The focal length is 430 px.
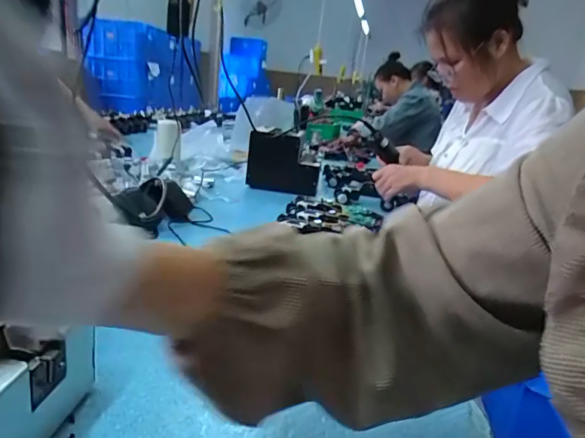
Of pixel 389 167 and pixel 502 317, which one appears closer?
pixel 502 317

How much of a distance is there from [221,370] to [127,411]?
0.171 meters

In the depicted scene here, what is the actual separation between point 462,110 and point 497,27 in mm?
229

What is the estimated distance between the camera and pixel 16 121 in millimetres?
118

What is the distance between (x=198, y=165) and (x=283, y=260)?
942 millimetres

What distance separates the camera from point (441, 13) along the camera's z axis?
897mm

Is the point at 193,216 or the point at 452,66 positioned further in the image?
the point at 452,66

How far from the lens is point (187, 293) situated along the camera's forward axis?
20.1 cm

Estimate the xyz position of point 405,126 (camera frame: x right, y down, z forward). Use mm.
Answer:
(568, -465, 2174)

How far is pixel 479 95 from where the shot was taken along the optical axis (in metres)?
0.972

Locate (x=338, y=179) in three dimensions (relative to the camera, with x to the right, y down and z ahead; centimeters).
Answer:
(12.9, -11.2, 122.4)

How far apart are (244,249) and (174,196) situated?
596 mm

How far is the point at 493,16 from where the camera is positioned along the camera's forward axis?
2.946 feet

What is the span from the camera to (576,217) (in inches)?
6.76

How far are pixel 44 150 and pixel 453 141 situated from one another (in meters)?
1.065

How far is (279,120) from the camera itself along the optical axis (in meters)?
1.477

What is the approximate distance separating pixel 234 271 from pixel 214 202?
2.395 feet

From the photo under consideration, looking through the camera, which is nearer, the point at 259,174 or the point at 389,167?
the point at 389,167

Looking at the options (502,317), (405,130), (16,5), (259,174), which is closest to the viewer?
(16,5)

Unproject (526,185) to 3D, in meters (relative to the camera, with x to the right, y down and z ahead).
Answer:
(0.120, -0.017, 0.221)

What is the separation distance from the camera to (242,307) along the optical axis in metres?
0.218

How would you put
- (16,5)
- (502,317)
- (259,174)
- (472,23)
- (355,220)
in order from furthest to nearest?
1. (259,174)
2. (472,23)
3. (355,220)
4. (502,317)
5. (16,5)

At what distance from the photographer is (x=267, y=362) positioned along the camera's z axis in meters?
0.235
